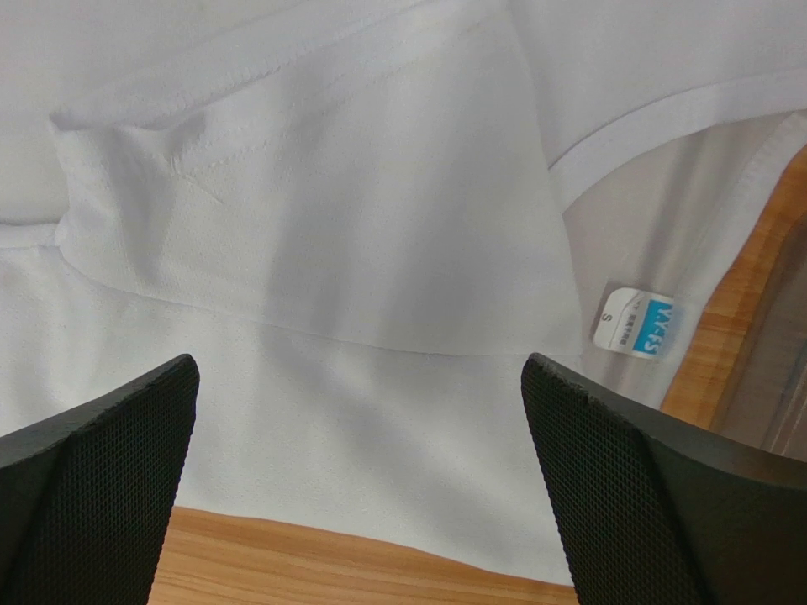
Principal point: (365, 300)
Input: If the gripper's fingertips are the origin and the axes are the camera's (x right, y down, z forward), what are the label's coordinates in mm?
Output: 105, -11, 58
